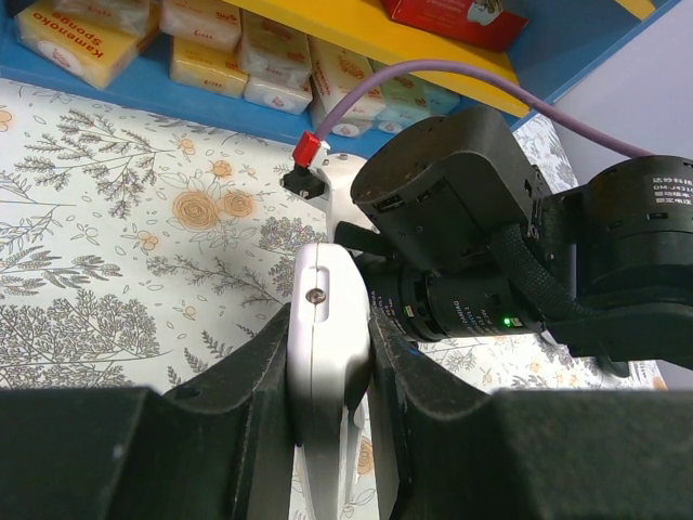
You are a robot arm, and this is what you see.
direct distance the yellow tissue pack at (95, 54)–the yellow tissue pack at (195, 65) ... 8.3 cm
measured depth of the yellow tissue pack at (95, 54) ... 33.9 cm
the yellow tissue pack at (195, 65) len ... 7.0 cm
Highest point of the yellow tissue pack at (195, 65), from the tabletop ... 4.2 cm
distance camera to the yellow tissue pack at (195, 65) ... 39.1 cm
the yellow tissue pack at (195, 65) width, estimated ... 3.7 cm
